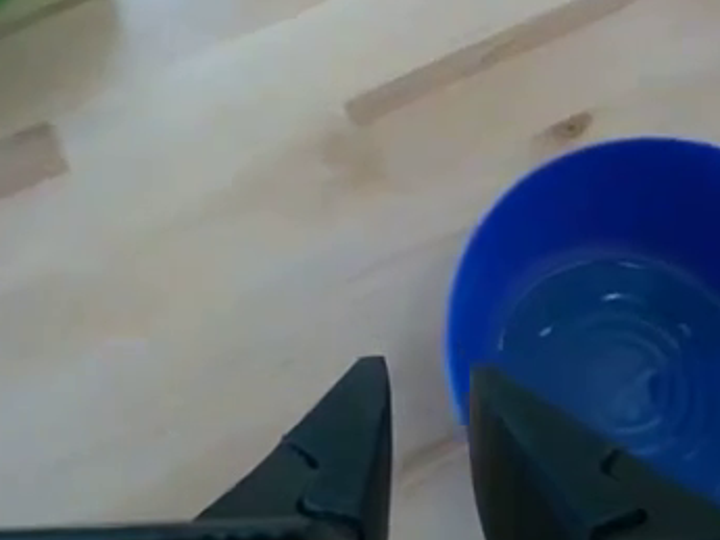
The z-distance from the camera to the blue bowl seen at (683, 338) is 20.9 centimeters.
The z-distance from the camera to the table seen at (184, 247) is 22.5 centimeters.
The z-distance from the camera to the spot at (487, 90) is 24.5 centimeters.
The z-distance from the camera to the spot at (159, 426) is 20.4 centimeters.
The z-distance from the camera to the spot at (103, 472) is 20.0 centimeters.
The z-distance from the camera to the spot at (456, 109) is 24.2 centimeters.
